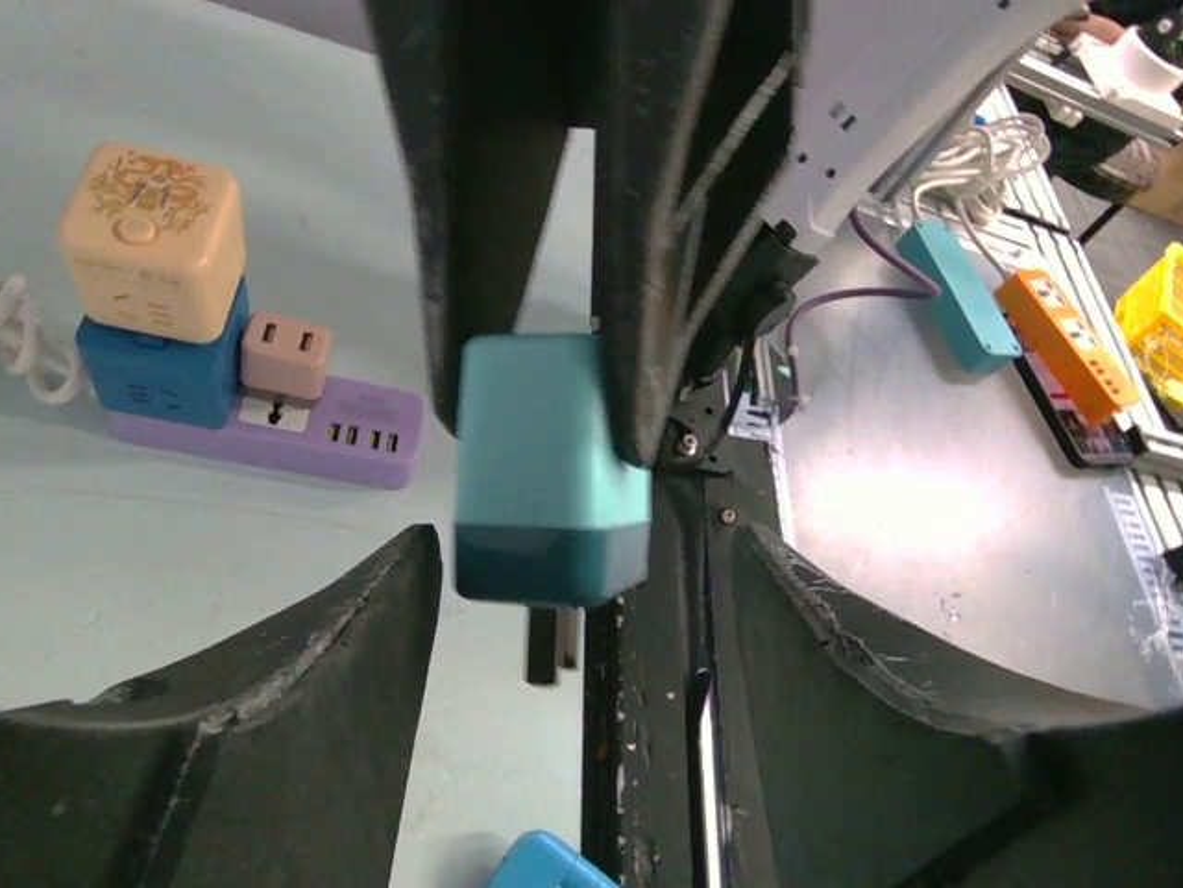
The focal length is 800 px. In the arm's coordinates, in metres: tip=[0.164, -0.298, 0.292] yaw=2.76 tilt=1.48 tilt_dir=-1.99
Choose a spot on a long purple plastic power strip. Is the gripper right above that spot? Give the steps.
Long purple plastic power strip: pixel (370, 407)
Spot straight below the gripper: (584, 540)
Error right in the image ≈ -0.042 m
Error up in the image ≈ 0.198 m
Image right, in the arm's axes = (cos(yaw), sin(yaw)) = (cos(2.76), sin(2.76)) = (-0.928, 0.372)
Image up, in the arm's axes = (-sin(yaw), cos(yaw)) = (-0.372, -0.928)
Move = error right · image right + error up · image up = -0.042 · (-0.928, 0.372) + 0.198 · (-0.372, -0.928) = (-0.035, -0.199) m
Goal = tip + move = (0.164, -0.298) + (-0.035, -0.199) = (0.129, -0.497) m
Length of the move = √((-0.035)² + (-0.199)²) = 0.202 m
Lined up (within 0.02 m)? 0.202 ≥ 0.02, so no
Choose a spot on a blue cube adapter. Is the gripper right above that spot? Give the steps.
Blue cube adapter: pixel (549, 494)
Spot straight below the gripper: (584, 540)
Error right in the image ≈ -0.013 m
Error up in the image ≈ -0.005 m, after correcting for the viewing angle (in raw pixels, the point is above the landing spot)
Image right, in the arm's axes = (cos(yaw), sin(yaw)) = (cos(2.76), sin(2.76)) = (-0.928, 0.372)
Image up, in the arm's axes = (-sin(yaw), cos(yaw)) = (-0.372, -0.928)
Move = error right · image right + error up · image up = -0.013 · (-0.928, 0.372) + (-0.005) · (-0.372, -0.928) = (0.014, 0.000) m
Goal = tip + move = (0.164, -0.298) + (0.014, 0.000) = (0.178, -0.298) m
Length of the move = √(0.014² + 0.000²) = 0.014 m
Lined up (within 0.02 m)? 0.014 < 0.02, so yes
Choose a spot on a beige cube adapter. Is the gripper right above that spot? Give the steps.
Beige cube adapter: pixel (152, 217)
Spot straight below the gripper: (584, 540)
Error right in the image ≈ -0.140 m
Error up in the image ≈ 0.187 m
Image right, in the arm's axes = (cos(yaw), sin(yaw)) = (cos(2.76), sin(2.76)) = (-0.928, 0.372)
Image up, in the arm's axes = (-sin(yaw), cos(yaw)) = (-0.372, -0.928)
Move = error right · image right + error up · image up = -0.140 · (-0.928, 0.372) + 0.187 · (-0.372, -0.928) = (0.060, -0.226) m
Goal = tip + move = (0.164, -0.298) + (0.060, -0.226) = (0.224, -0.524) m
Length of the move = √(0.060² + (-0.226)²) = 0.234 m
Lined up (within 0.02 m)? 0.234 ≥ 0.02, so no
